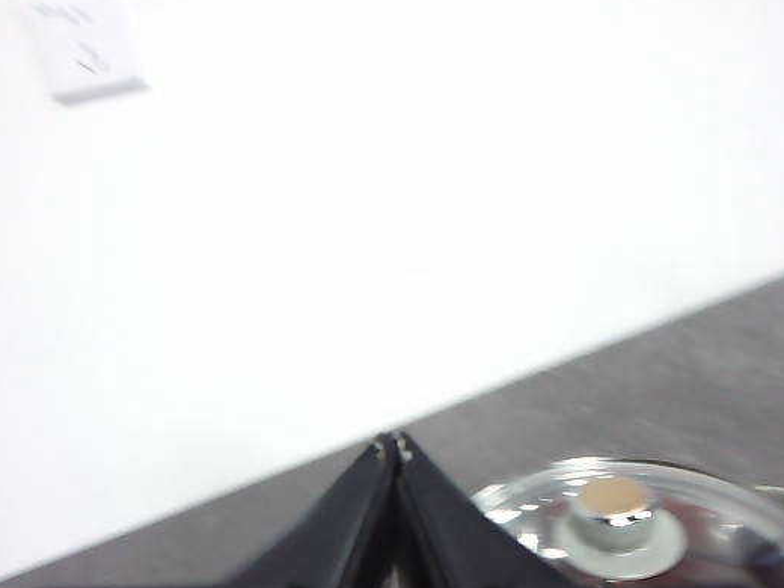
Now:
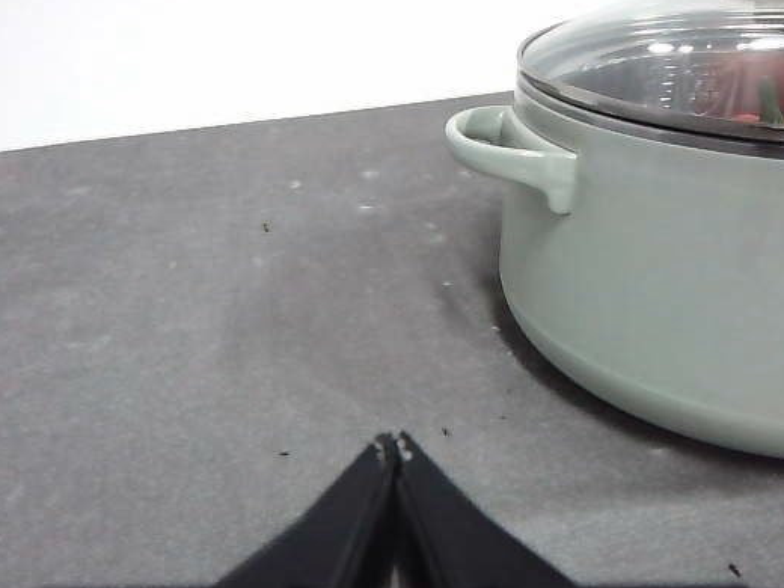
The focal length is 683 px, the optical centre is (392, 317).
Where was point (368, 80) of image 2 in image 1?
[284, 445]
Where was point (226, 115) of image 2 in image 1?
[162, 509]
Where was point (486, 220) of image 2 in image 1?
out of view
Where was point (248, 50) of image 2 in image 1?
[174, 453]
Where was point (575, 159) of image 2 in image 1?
out of view
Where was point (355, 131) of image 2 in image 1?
[282, 507]
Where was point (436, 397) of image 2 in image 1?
out of view
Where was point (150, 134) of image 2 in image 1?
[92, 548]
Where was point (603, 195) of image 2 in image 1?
out of view
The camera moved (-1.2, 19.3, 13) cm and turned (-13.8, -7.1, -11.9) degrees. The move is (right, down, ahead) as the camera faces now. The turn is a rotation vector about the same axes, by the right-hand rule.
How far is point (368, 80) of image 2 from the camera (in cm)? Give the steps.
Match in image 1: (284, 445)
Lens distortion: small
With the camera's turn undone = (284, 445) rotated by (13.8, 7.1, 11.9) degrees = (364, 264)
Parallax in y = 264 - 80 = 184 px
Pixels from centre = 264 - 317 = -53 px
Depth = (focal length × move down - pixels from centre × move ahead) / parallax = (683 × 19.3 - (-53) × 13) / 184 = (13181.9 - (-689)) / 184 = 13870.9 / 184 = 75.4 cm
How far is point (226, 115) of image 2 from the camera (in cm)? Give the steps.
Match in image 1: (162, 509)
Lens distortion: small
With the camera's turn undone = (162, 509) rotated by (13.8, 7.1, 11.9) degrees = (242, 298)
Parallax in y = 298 - 115 = 183 px
Pixels from centre = 298 - 317 = -19 px
Depth = (focal length × move down - pixels from centre × move ahead) / parallax = (683 × 19.3 - (-19) × 13) / 183 = (13181.9 - (-247)) / 183 = 13428.9 / 183 = 73.4 cm
